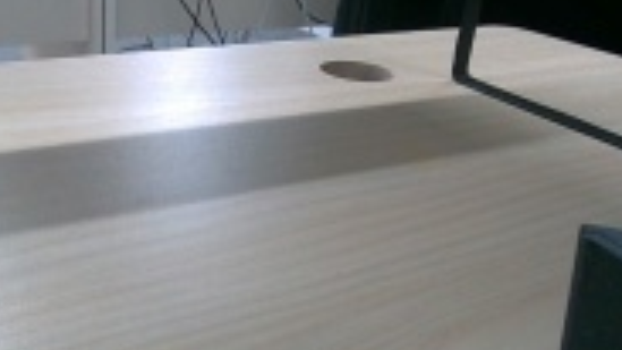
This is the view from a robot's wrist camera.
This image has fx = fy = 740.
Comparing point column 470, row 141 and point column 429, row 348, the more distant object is point column 470, row 141.
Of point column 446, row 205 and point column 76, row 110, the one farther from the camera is point column 76, row 110.
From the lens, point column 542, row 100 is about 532 mm away.
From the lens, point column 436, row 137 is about 437 mm away.
